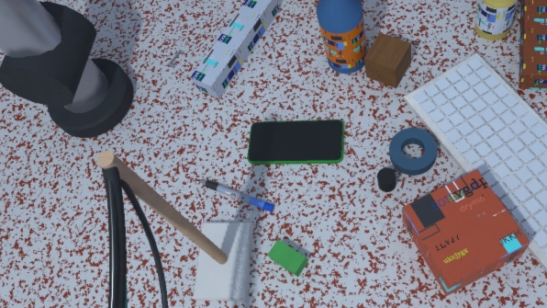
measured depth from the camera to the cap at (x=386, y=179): 72.8 cm.
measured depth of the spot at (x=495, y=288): 66.9 cm.
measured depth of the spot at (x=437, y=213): 65.7 cm.
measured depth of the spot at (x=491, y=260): 62.1 cm.
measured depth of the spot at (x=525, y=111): 73.6 cm.
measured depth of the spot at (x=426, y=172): 74.9 cm.
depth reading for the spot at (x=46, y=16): 74.3 cm.
